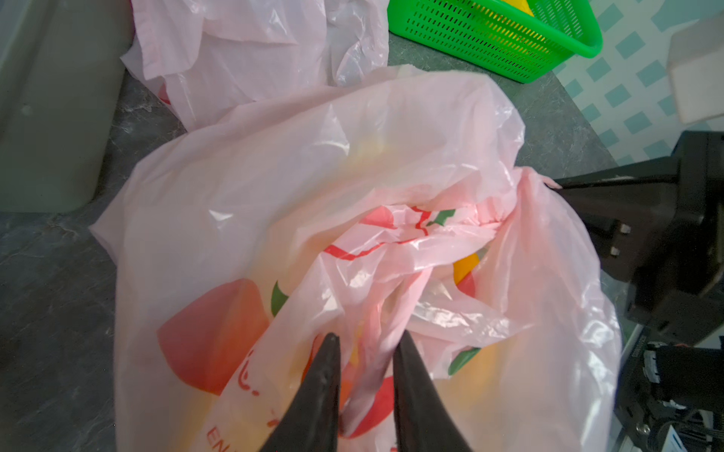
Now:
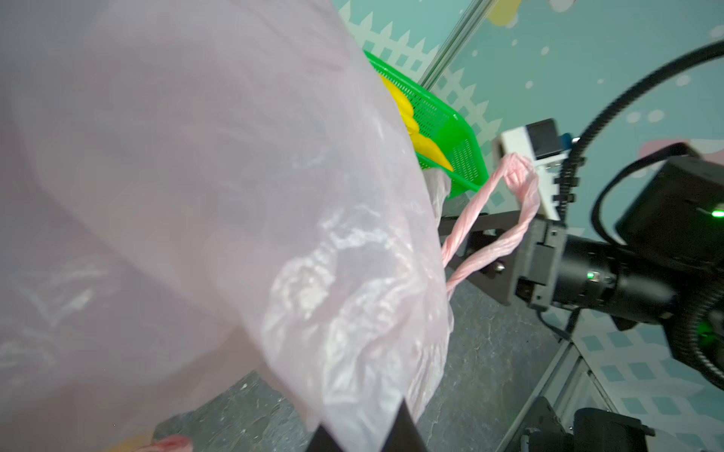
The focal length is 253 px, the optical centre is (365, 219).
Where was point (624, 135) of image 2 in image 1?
out of view
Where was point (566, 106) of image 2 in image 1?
out of view
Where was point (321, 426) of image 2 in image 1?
moved
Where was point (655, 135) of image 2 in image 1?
out of view
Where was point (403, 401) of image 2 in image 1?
moved
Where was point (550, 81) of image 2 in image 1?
out of view
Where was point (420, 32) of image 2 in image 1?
out of view
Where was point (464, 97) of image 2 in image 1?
out of view
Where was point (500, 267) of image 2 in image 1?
moved
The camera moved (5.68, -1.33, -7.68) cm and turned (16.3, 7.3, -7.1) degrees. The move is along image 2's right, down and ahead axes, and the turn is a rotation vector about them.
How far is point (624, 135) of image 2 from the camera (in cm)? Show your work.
Same point in image 1: out of view, so can't triangulate
Depth by eye ~ 48.4 cm
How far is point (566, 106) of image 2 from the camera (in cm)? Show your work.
Same point in image 1: out of view, so can't triangulate
Depth by eye ~ 54.7 cm
